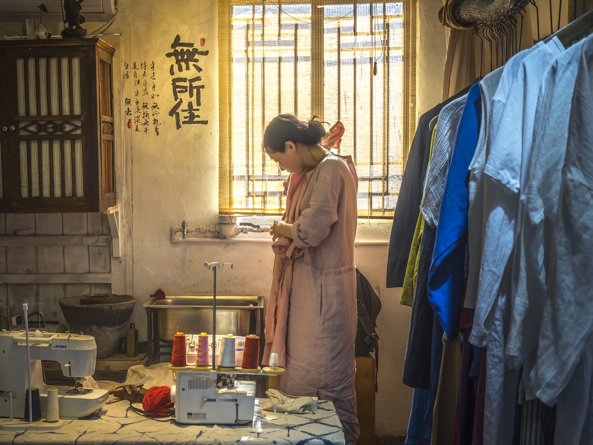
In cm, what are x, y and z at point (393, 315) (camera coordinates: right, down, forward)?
(61, 59, 417)

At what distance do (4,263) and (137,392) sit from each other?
180 centimetres

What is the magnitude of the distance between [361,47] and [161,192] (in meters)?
1.55

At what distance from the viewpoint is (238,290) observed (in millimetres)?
4153

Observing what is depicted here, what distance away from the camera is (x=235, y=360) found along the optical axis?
2501 mm

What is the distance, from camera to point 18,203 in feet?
12.0

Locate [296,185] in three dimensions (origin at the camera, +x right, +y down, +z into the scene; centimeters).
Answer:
(0, -18, 330)

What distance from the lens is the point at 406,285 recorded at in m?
2.54

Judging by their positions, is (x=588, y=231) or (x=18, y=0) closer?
(x=588, y=231)

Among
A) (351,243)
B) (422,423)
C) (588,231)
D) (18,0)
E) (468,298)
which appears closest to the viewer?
(588,231)

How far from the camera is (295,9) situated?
4.07 m

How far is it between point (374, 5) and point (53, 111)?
204 centimetres

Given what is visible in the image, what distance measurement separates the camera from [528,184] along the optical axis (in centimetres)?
157

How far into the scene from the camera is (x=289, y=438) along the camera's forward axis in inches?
92.9

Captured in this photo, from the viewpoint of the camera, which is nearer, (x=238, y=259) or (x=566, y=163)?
(x=566, y=163)

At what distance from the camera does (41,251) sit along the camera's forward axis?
13.4 ft

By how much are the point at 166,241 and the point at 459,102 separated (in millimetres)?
2530

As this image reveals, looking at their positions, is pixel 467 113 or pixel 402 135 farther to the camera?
pixel 402 135

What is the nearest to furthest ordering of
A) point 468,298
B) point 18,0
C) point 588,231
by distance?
1. point 588,231
2. point 468,298
3. point 18,0

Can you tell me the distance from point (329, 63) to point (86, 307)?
2069 mm

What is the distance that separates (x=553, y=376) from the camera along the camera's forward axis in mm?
1444

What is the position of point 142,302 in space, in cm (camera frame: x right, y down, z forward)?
(-100, 52, 416)

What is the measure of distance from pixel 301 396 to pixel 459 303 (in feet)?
3.70
